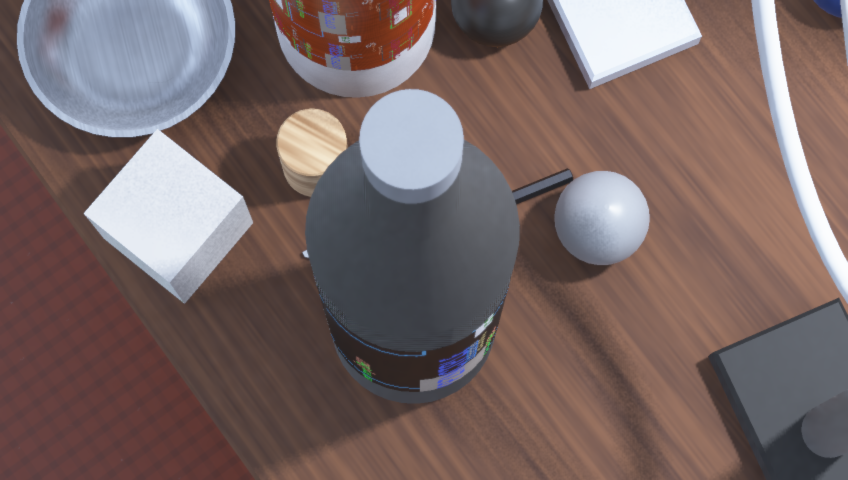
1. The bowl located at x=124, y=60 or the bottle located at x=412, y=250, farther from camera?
the bowl
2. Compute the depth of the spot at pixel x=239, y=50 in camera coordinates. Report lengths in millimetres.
~815 mm
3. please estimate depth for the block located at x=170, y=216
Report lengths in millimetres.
~747 mm
